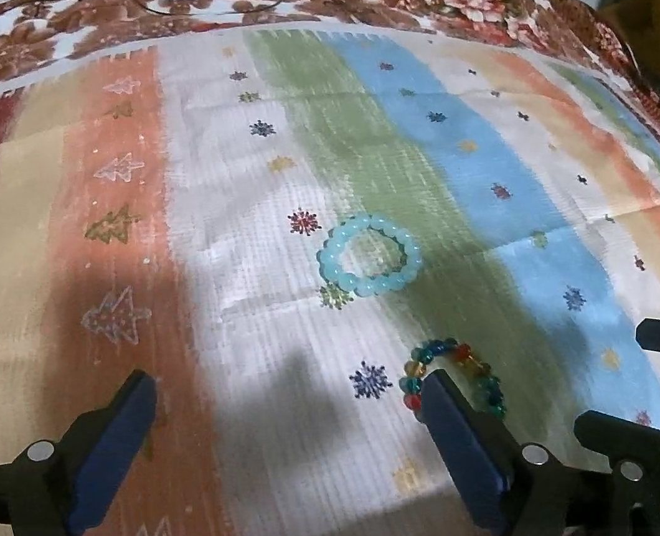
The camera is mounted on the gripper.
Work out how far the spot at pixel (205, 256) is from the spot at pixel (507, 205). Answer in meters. 0.256m
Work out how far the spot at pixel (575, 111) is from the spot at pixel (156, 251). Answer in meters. 0.640m
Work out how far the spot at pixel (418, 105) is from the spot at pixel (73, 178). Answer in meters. 0.353m
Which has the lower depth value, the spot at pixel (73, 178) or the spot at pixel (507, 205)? The spot at pixel (73, 178)
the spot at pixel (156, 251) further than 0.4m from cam No
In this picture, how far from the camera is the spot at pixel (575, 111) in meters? 0.501m
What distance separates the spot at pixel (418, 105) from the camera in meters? 0.391m
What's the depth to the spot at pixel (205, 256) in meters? 0.233m
